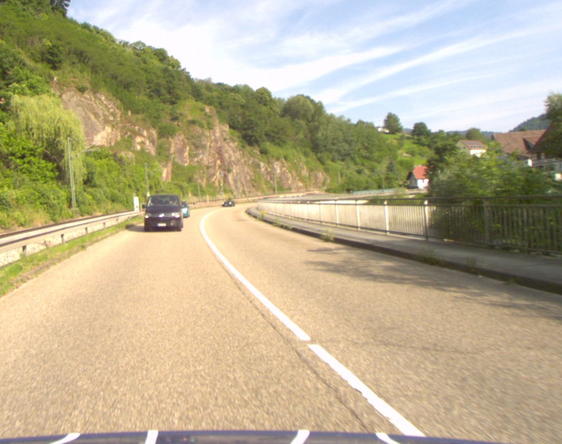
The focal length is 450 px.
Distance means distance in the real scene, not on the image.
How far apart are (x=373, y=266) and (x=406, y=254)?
1100 millimetres

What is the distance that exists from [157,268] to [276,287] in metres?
3.42

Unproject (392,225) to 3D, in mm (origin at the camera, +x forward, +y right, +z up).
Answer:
(15963, 3200, -104)

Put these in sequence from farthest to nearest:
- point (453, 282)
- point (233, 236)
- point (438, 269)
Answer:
1. point (233, 236)
2. point (438, 269)
3. point (453, 282)

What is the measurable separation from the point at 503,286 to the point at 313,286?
119 inches

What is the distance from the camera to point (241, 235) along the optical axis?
20.8 meters

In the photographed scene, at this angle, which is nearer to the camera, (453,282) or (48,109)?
(453,282)

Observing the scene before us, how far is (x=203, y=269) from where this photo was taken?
10849 mm

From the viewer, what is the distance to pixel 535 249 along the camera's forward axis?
12.3m

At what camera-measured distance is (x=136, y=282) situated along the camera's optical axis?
8862 mm

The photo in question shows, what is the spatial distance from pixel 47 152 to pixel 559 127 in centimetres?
5630

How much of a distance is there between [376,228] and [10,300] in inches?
506

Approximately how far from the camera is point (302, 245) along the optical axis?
1650 cm

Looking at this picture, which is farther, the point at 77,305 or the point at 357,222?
the point at 357,222

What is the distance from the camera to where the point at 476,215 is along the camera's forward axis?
12178 mm

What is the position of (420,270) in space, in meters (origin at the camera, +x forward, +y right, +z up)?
(11.14, 2.78, -1.06)

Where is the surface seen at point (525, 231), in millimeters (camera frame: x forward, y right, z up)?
(11367, 4830, -189)

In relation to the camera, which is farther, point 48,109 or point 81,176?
point 81,176

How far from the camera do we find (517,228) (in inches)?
435

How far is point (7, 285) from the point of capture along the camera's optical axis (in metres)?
7.15

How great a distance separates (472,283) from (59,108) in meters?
46.0

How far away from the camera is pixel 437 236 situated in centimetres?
1364

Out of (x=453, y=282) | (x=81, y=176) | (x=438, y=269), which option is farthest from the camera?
(x=81, y=176)
